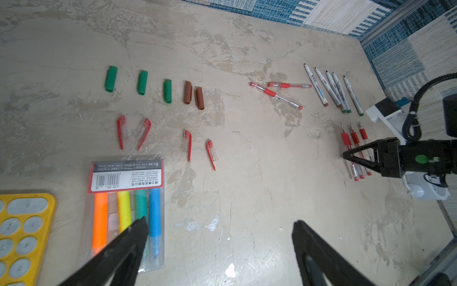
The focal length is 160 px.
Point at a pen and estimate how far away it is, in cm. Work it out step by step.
Pixel: (308, 70)
Opposite edges: (304, 63), (326, 105)
Size in the image = √((326 - 304)² + (105 - 63)²) = 47 px
True size ≈ 13.2 cm
Depth = focal length · true size / size in the image = 160 · 13.2 / 47 = 44.9 cm
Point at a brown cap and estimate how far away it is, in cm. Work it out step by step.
Pixel: (199, 92)
Opposite edges: (198, 87), (201, 109)
Size in the image = √((201 - 198)² + (109 - 87)²) = 22 px
True size ≈ 4.3 cm
Depth = focal length · true size / size in the image = 160 · 4.3 / 22 = 31.3 cm
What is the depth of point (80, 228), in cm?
20.1
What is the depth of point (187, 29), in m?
0.361
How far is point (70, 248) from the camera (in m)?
0.192
